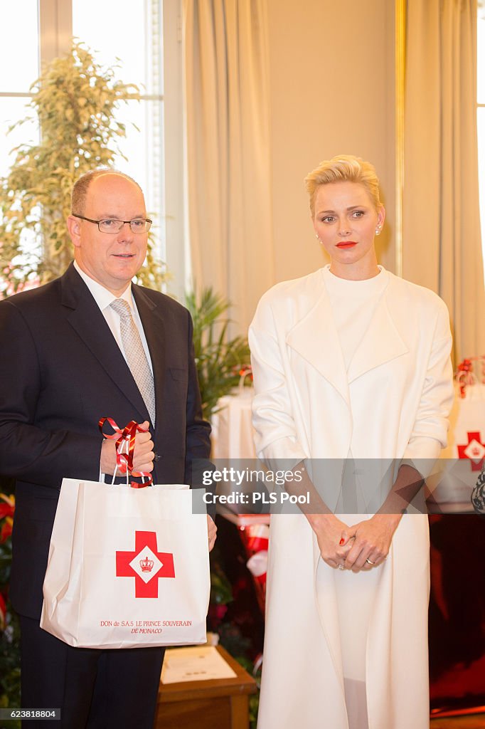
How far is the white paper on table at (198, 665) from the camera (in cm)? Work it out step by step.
Opposite edges: (160, 678), (235, 672)
True span ≈ 24.6 cm
Apparent span = sqrt((235 - 160)^2 + (678 - 672)^2) = 75 px
Focal length ≈ 760 px
Depth = focal length * true span / apparent span = 760 * 24.6 / 75 = 249.3 cm
